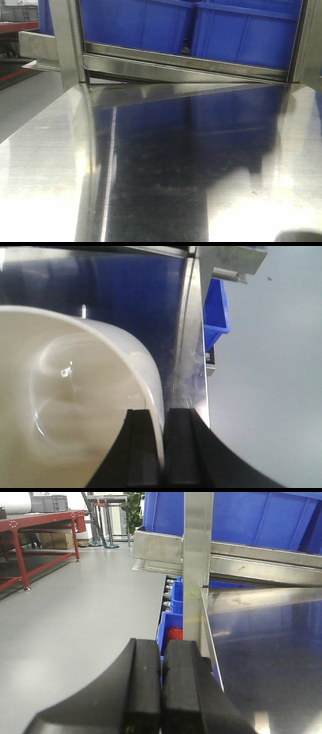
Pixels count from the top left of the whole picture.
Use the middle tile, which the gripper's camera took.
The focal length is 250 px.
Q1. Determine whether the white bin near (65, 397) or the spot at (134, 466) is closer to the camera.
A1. spot at (134, 466)

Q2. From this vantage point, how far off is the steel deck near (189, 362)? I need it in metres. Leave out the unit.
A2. 0.413

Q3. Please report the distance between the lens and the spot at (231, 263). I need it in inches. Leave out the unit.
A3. 24.8

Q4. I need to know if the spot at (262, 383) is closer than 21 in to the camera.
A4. No.

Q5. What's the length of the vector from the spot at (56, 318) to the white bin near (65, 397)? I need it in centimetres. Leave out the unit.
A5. 7.4

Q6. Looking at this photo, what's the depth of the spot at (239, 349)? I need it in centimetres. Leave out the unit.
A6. 134.4

